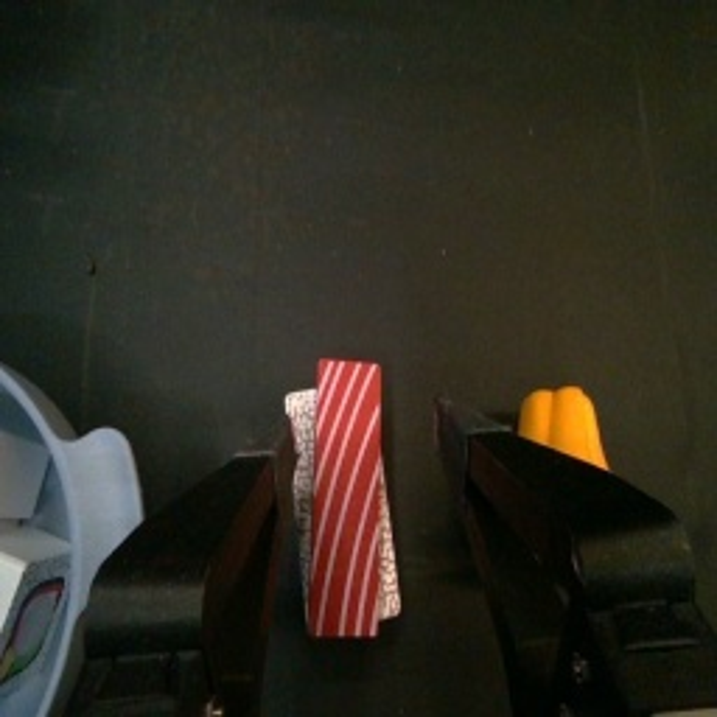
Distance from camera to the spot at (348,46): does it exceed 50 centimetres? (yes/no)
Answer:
no
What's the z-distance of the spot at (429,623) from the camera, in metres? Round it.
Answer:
0.18
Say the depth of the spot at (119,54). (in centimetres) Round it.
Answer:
20
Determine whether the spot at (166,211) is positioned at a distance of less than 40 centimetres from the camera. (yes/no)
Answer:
yes
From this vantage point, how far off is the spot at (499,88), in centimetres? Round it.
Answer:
23
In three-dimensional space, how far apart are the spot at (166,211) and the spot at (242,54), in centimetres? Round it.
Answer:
7
